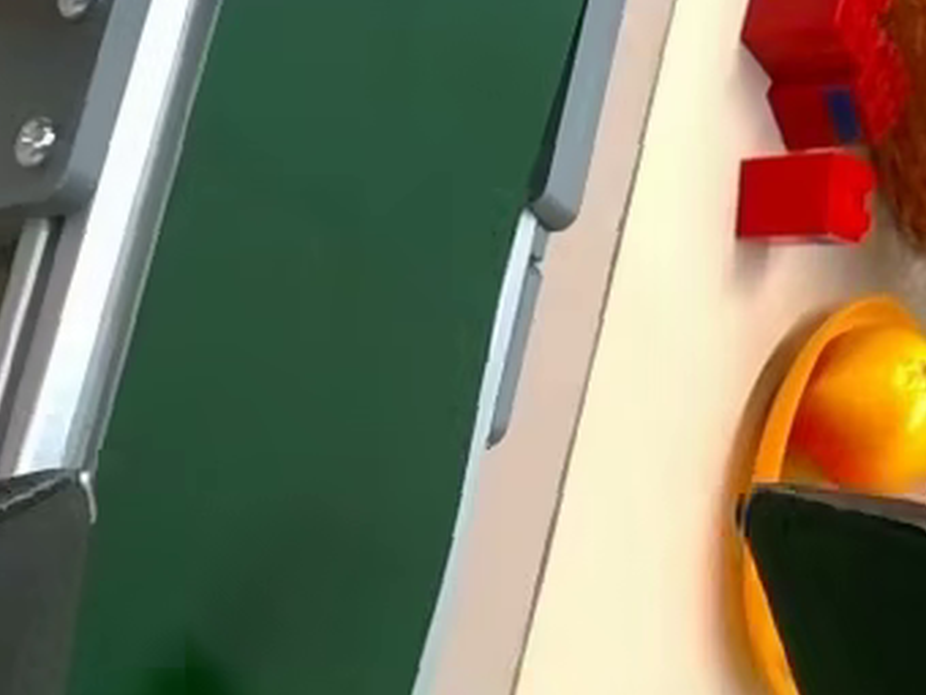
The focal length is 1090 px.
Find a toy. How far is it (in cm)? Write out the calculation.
Pixel: (799, 197)
Edge pixels: (740, 194), (868, 199)
Span in pixels = √((868 − 740)² + (199 − 194)²) = 128 px
Physical span ≈ 4.3 cm
Distance from the camera = focal length × physical span ÷ span in pixels = 1090 × 4.3 ÷ 128 = 36.6 cm
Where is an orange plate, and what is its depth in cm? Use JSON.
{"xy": [870, 312], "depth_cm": 43.3}
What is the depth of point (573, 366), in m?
0.346
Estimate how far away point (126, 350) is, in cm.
14.8
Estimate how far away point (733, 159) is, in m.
0.403
